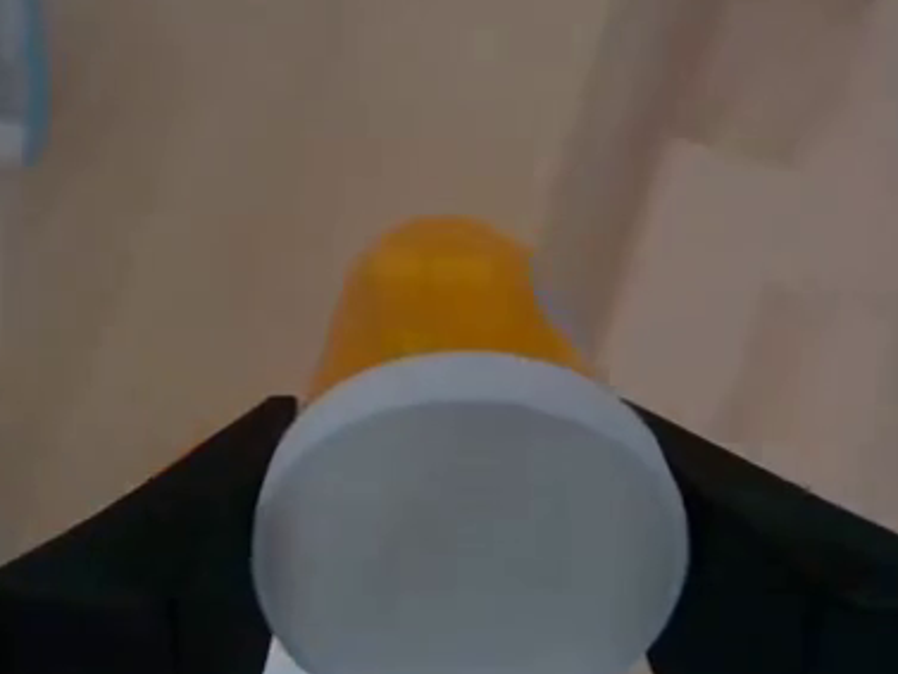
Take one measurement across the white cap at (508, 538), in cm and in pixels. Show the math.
Real size ≈ 4.2 cm
Edges: (256, 538), (687, 538)
Apparent size = 687 - 256 = 431 px
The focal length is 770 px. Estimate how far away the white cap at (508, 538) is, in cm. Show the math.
Distance from the camera = focal length * real size / apparent size = 770 * 4.2 / 431 = 7.5 cm
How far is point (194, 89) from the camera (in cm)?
18.3
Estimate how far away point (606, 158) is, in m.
0.235
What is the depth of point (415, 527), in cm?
7.5
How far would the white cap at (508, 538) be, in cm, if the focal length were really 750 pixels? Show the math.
Distance from the camera = focal length * real size / apparent size = 750 * 4.2 / 431 = 7.3 cm
